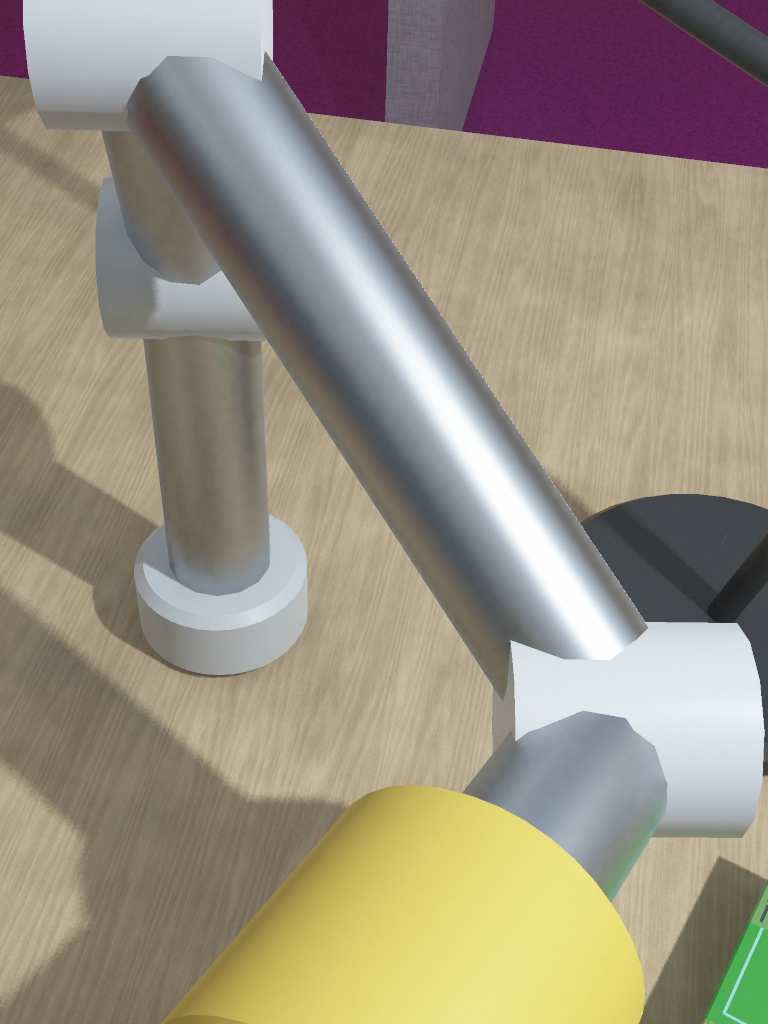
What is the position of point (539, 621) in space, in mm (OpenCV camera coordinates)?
(36, 26, 330)

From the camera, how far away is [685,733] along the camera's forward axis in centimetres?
32.2

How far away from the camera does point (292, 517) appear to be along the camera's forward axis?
631mm

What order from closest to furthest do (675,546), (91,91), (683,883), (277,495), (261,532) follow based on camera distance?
(91,91)
(683,883)
(261,532)
(675,546)
(277,495)

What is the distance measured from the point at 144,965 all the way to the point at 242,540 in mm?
156

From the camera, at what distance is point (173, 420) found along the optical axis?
0.49 meters

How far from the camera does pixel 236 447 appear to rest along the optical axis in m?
0.50

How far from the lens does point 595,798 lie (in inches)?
11.99

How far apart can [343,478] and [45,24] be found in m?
0.33

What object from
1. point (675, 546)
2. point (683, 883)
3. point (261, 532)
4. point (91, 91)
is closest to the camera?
point (91, 91)

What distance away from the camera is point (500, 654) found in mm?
337

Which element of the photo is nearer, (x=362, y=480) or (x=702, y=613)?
(x=362, y=480)

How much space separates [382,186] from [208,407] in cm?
38.6

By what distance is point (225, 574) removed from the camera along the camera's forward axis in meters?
0.54

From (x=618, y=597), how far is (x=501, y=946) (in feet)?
0.36

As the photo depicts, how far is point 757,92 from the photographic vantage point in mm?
2710

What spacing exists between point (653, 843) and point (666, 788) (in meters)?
0.20

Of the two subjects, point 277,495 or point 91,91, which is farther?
point 277,495

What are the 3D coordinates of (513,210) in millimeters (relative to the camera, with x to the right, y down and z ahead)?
(75, -175, 817)

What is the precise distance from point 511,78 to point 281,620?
235.8 centimetres

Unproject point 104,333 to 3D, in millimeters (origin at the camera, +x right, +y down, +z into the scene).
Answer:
(-143, -92, 724)

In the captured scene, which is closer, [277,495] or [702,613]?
[702,613]

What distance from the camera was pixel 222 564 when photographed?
53.8cm
